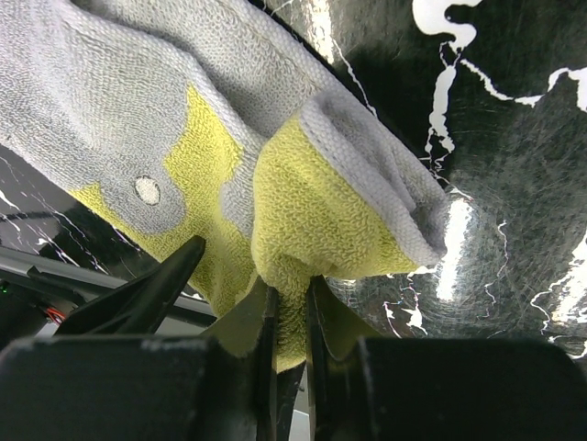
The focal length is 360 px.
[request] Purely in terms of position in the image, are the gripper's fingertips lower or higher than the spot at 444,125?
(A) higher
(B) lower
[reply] (B)
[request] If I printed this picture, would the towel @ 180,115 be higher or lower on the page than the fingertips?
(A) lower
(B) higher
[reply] (B)
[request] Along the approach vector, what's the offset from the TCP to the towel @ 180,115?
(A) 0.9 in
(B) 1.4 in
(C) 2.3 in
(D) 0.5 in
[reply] (B)
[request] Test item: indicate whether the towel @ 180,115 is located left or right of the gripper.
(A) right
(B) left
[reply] (B)
